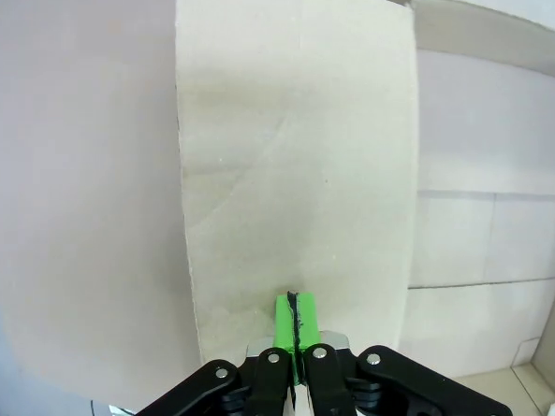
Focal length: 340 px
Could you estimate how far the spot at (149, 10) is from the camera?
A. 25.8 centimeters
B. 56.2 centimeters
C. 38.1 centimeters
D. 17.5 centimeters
A
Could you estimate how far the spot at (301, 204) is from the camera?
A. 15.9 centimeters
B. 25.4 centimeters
A
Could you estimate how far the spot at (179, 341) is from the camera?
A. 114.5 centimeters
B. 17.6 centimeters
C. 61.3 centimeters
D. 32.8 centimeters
D
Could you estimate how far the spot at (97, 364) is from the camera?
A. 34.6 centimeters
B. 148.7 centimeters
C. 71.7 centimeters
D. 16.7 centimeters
A
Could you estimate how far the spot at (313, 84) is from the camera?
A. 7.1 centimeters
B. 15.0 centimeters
B
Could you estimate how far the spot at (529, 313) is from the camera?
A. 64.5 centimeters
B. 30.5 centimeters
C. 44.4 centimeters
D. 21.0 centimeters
B
